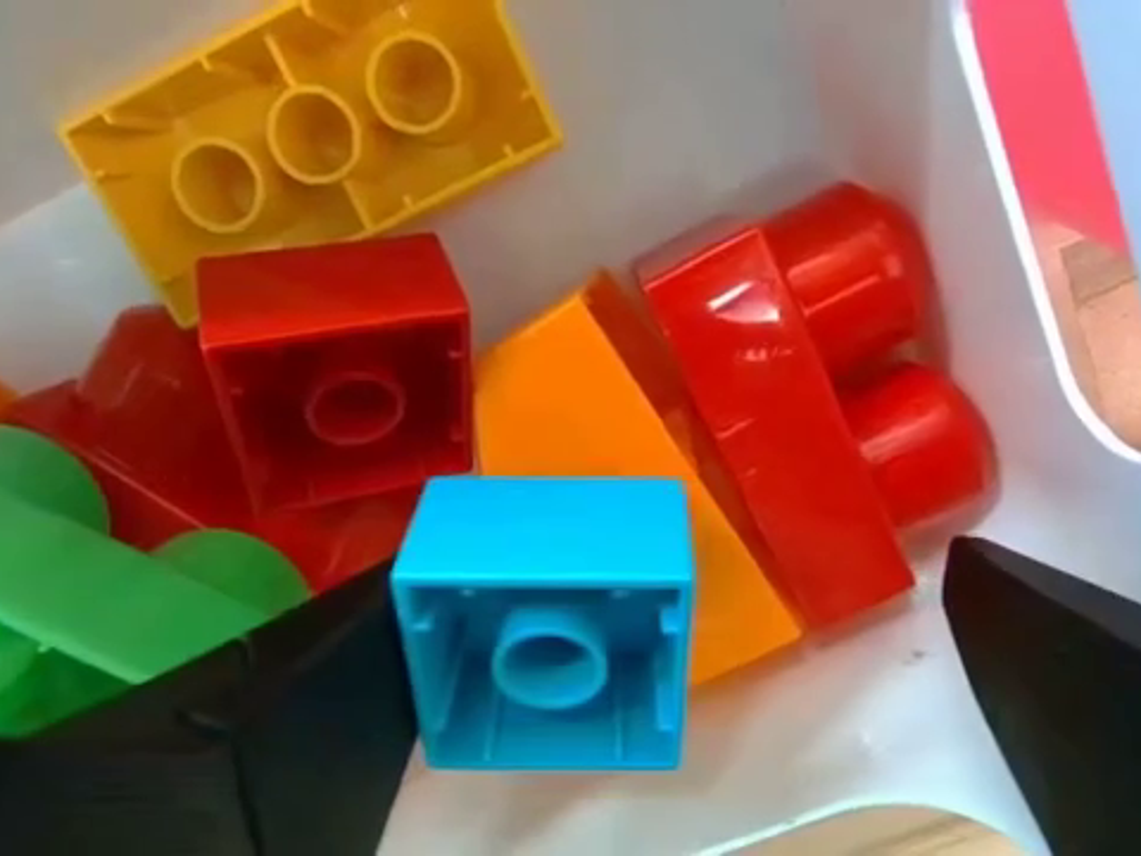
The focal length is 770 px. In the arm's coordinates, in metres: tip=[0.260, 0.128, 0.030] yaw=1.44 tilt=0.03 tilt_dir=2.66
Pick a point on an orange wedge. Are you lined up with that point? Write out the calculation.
Orange wedge: at (578, 410)
Where the gripper would land: (698, 547)
Error right in the image ≈ -0.018 m
Error up in the image ≈ 0.022 m
Image right, in the arm's axes = (cos(yaw), sin(yaw)) = (cos(1.44), sin(1.44)) = (0.130, 0.991)
Image up, in the arm's axes = (-sin(yaw), cos(yaw)) = (-0.991, 0.130)
Move = error right × image right + error up × image up = -0.018 × (0.130, 0.991) + 0.022 × (-0.991, 0.130) = (-0.024, -0.015) m
Goal = tip + move = (0.260, 0.128) + (-0.024, -0.015) = (0.236, 0.113) m
Distance to move = √((-0.024)² + (-0.015)²) = 0.028 m
Lined up (within 0.02 m)? 0.028 ≥ 0.02, so no
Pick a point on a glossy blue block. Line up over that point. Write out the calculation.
Glossy blue block: at (547, 624)
Where the gripper would land: (698, 547)
Error right in the image ≈ -0.021 m
Error up in the image ≈ 0.004 m
Image right, in the arm's axes = (cos(yaw), sin(yaw)) = (cos(1.44), sin(1.44)) = (0.130, 0.991)
Image up, in the arm's axes = (-sin(yaw), cos(yaw)) = (-0.991, 0.130)
Move = error right × image right + error up × image up = -0.021 × (0.130, 0.991) + 0.004 × (-0.991, 0.130) = (-0.007, -0.020) m
Goal = tip + move = (0.260, 0.128) + (-0.007, -0.020) = (0.253, 0.108) m
Distance to move = √((-0.007)² + (-0.020)²) = 0.021 m
Lined up before moving (within 0.02 m)? 0.021 ≥ 0.02, so no
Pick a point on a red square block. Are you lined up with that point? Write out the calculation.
Red square block: at (331, 369)
Where the gripper would land: (698, 547)
Error right in the image ≈ -0.050 m
Error up in the image ≈ 0.029 m
Image right, in the arm's axes = (cos(yaw), sin(yaw)) = (cos(1.44), sin(1.44)) = (0.130, 0.991)
Image up, in the arm's axes = (-sin(yaw), cos(yaw)) = (-0.991, 0.130)
Move = error right × image right + error up × image up = -0.050 × (0.130, 0.991) + 0.029 × (-0.991, 0.130) = (-0.035, -0.046) m
Goal = tip + move = (0.260, 0.128) + (-0.035, -0.046) = (0.225, 0.082) m
Distance to move = √((-0.035)² + (-0.046)²) = 0.058 m
Lined up (within 0.02 m)? 0.058 ≥ 0.02, so no
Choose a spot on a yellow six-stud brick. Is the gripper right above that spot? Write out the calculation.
Yellow six-stud brick: at (317, 143)
Where the gripper would land: (698, 547)
Error right in the image ≈ -0.055 m
Error up in the image ≈ 0.058 m
Image right, in the arm's axes = (cos(yaw), sin(yaw)) = (cos(1.44), sin(1.44)) = (0.130, 0.991)
Image up, in the arm's axes = (-sin(yaw), cos(yaw)) = (-0.991, 0.130)
Move = error right × image right + error up × image up = -0.055 × (0.130, 0.991) + 0.058 × (-0.991, 0.130) = (-0.065, -0.047) m
Goal = tip + move = (0.260, 0.128) + (-0.065, -0.047) = (0.195, 0.081) m
Distance to move = √((-0.065)² + (-0.047)²) = 0.080 m
Lined up (within 0.02 m)? 0.080 ≥ 0.02, so no
